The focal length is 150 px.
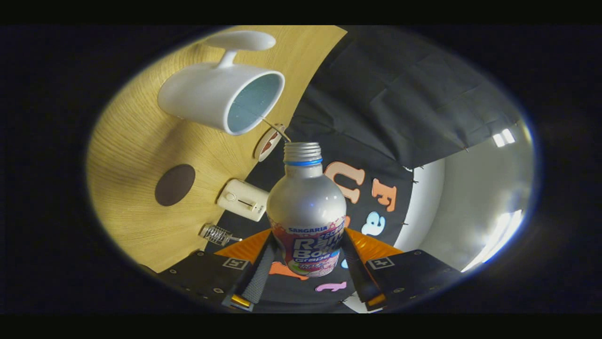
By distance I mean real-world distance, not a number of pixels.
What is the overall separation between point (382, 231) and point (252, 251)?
3.791ft

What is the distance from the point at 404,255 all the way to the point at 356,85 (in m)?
0.90

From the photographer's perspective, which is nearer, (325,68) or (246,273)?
(246,273)

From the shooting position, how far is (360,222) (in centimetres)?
95.5

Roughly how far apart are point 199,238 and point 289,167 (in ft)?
2.10

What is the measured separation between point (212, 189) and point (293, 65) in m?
0.50

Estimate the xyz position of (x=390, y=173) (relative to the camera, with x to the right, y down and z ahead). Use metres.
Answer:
(0.706, -0.018, 1.150)

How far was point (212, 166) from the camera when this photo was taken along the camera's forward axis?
339mm

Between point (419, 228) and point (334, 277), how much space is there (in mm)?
1371

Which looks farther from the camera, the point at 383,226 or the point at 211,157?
the point at 383,226

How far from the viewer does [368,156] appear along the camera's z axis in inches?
43.79

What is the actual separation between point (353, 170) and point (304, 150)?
1023mm

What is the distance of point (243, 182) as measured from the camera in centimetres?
55.5

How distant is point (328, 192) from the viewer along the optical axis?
0.11 m

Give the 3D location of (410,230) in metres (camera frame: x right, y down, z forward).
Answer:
(1.200, 0.712, 1.358)

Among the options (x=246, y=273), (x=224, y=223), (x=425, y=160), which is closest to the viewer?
(x=246, y=273)

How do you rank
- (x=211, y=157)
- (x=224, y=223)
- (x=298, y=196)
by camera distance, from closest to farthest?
(x=298, y=196), (x=211, y=157), (x=224, y=223)

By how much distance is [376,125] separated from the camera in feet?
2.95

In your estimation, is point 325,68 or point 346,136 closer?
point 325,68

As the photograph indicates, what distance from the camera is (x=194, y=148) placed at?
22.2 centimetres

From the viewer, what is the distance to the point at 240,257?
8.8cm

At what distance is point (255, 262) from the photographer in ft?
0.28

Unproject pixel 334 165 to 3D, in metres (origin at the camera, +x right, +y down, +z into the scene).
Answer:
(0.199, -0.084, 1.038)
